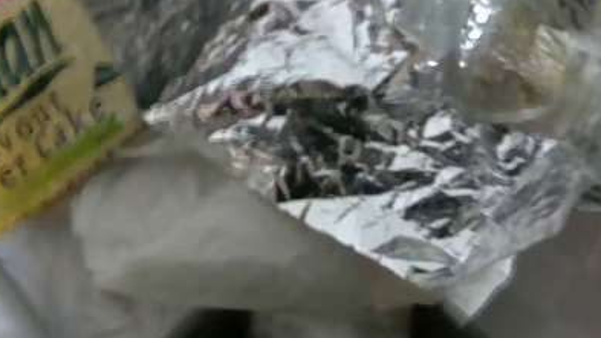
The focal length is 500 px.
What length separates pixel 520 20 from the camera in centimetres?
6.3

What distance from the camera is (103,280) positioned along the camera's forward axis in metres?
0.085

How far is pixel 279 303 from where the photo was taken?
0.280 ft

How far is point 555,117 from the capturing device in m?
0.061

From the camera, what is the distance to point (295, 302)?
0.279 ft

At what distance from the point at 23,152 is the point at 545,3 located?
0.082m

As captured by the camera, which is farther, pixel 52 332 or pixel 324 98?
pixel 52 332

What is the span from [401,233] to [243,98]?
0.029 metres

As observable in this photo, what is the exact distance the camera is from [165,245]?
0.265ft

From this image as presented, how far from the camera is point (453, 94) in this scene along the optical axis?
66mm

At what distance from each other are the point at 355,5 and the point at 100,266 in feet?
0.193

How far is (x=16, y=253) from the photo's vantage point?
3.56 inches

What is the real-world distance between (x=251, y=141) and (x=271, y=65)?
1.1cm

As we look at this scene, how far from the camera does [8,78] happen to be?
0.263 ft

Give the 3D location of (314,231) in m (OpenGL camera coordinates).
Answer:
(0.002, -0.009, -0.077)

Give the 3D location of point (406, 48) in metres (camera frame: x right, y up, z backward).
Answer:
(0.015, 0.017, -0.067)

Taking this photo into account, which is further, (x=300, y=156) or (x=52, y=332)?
(x=52, y=332)

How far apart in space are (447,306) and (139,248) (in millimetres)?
55

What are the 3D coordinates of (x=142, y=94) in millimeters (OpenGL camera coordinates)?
(-25, 12, -80)
